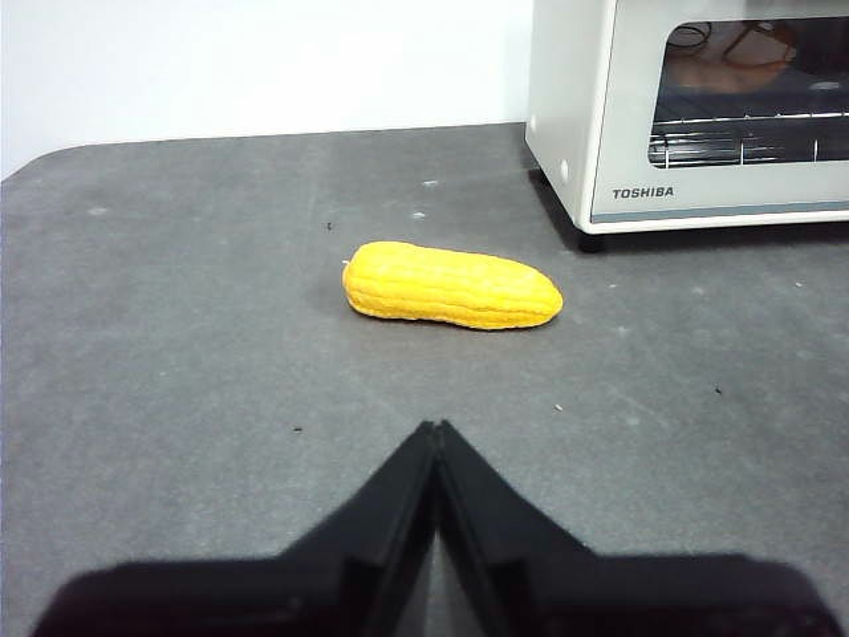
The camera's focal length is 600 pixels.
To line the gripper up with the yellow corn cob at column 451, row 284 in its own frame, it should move 1 centimetre right and 3 centimetres down.
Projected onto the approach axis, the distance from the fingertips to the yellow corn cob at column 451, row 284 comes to 23 centimetres.
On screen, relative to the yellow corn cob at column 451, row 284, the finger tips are lower.
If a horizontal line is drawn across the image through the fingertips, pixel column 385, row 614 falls below it.
